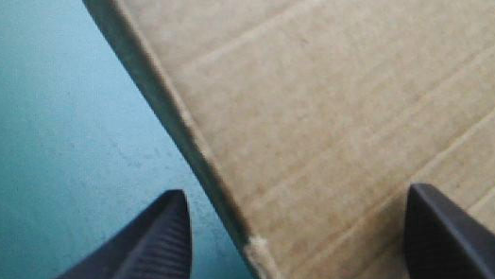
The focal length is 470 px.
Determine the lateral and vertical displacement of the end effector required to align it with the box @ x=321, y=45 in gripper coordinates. You'd move 6 millimetres to the right and 43 millimetres up.
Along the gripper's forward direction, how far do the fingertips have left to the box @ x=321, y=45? 13 millimetres along the approach axis.
